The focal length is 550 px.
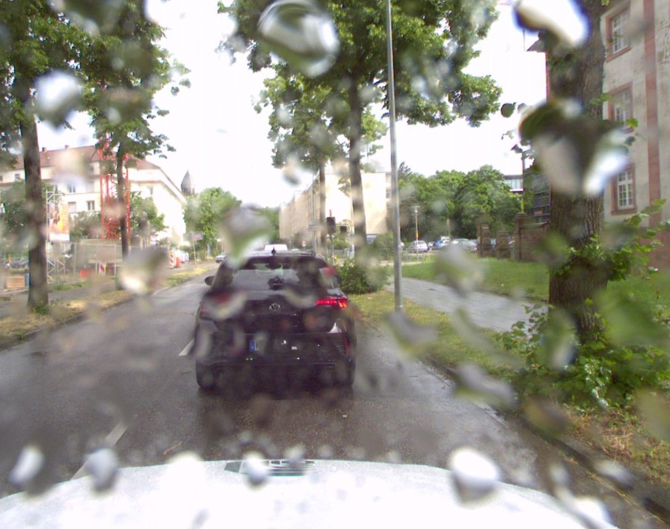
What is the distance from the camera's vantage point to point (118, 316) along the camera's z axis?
13392mm

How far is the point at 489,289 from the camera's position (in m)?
16.5

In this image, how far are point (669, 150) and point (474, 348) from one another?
1869 cm

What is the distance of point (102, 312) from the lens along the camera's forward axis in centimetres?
1494

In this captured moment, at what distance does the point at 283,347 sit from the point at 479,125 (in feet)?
47.8

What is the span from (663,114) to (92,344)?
878 inches

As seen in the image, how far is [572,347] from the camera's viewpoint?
17.4ft

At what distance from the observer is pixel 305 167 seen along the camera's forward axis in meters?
28.1

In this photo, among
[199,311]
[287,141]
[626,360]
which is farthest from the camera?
[287,141]

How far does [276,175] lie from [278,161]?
3859 mm

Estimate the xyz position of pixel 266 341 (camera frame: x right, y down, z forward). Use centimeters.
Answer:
(-74, 75, 543)

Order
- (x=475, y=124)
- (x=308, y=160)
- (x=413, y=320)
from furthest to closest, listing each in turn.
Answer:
1. (x=308, y=160)
2. (x=475, y=124)
3. (x=413, y=320)

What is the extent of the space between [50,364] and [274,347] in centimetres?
953

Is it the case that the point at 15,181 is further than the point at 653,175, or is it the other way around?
the point at 15,181

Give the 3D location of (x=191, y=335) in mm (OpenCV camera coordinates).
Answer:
(-1498, 706, 5414)

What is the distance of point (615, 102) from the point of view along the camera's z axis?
5.29 metres

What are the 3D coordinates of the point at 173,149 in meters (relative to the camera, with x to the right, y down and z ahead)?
(-5.58, -3.84, 17.83)

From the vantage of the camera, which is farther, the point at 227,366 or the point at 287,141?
the point at 287,141

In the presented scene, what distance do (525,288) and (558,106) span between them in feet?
5.73

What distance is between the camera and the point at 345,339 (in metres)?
5.67

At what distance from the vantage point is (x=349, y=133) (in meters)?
17.9

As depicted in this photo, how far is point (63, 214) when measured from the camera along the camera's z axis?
28.9 meters
